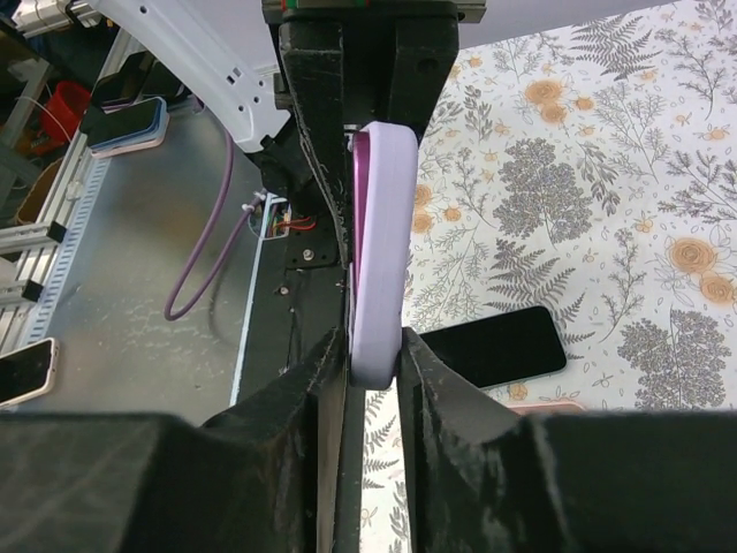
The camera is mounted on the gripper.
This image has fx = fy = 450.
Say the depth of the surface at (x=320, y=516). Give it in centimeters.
9.3 centimetres
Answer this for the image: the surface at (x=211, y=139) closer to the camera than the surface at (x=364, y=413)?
no
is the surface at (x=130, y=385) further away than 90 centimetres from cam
no
